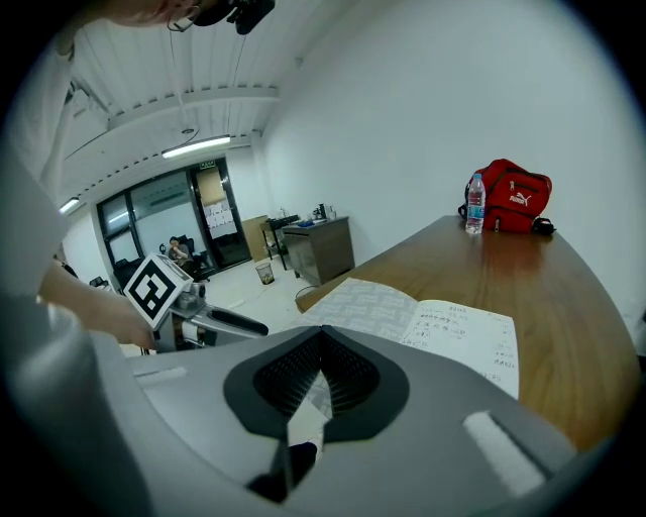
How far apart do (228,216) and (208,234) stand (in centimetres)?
62.7

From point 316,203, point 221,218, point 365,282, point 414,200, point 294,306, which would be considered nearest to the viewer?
point 365,282

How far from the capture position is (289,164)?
205.3 centimetres

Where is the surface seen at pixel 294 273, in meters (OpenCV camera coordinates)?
(-0.448, 0.264, 2.290)

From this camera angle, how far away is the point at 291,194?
7.623 ft

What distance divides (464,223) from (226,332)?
0.891 m

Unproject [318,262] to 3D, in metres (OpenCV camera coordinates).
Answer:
(-0.049, 0.058, 1.412)

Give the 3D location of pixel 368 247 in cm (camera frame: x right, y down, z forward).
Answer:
(42.3, -7.4, 140.3)

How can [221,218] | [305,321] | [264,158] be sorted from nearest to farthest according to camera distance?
[305,321] < [264,158] < [221,218]

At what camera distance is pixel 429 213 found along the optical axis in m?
0.843

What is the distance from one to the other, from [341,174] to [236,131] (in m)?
2.884

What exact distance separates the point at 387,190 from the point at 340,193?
1.710ft

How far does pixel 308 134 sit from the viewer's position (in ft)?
4.849

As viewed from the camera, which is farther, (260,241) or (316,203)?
(260,241)

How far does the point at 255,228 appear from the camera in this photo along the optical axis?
320.2 cm

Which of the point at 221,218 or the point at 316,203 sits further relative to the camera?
the point at 221,218

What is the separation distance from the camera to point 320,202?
5.829 feet

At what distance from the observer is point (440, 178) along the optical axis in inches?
27.65

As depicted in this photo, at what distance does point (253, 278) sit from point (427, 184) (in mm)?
2584

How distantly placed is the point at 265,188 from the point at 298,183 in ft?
4.582

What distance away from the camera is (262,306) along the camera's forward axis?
1616mm

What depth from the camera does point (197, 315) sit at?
0.155 metres

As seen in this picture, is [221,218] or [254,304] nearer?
[254,304]
